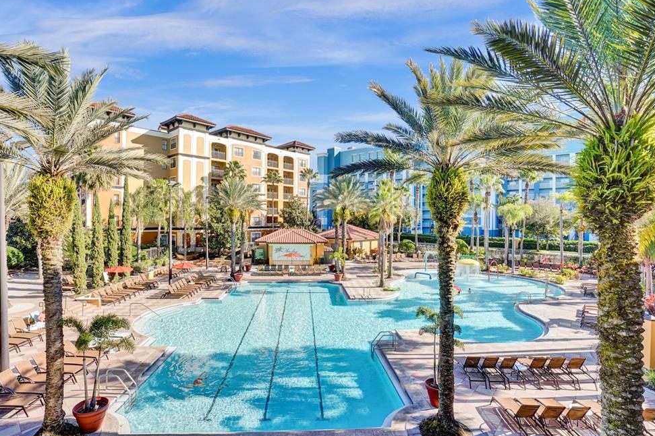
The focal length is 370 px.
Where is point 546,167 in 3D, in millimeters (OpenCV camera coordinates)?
(5584, -1279, 9443)

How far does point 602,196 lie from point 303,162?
57347mm

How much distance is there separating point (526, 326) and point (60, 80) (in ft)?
68.9

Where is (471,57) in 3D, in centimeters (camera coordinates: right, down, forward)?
(258, -288, 664)

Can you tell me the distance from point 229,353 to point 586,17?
575 inches

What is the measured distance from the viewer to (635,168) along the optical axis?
506 centimetres

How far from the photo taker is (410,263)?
1581 inches

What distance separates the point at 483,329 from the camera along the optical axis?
17931mm

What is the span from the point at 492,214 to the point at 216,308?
69.5 metres

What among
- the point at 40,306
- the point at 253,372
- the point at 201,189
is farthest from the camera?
the point at 201,189

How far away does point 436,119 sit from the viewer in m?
9.57

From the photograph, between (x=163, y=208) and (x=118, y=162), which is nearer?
(x=118, y=162)

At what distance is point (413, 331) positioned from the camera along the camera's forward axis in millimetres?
16357

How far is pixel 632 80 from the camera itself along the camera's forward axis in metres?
5.56

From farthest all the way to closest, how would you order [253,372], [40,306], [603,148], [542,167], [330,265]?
[330,265] → [40,306] → [253,372] → [542,167] → [603,148]

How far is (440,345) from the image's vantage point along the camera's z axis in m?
8.65

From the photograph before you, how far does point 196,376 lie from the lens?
1242cm

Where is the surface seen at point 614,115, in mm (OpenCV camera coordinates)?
(4319, -1539, 5606)

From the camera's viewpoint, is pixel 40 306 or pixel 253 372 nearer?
pixel 253 372

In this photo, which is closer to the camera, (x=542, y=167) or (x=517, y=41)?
(x=517, y=41)

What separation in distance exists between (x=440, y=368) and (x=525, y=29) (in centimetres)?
702

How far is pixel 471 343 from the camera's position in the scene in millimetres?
14881

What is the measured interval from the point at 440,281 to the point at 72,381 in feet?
36.7
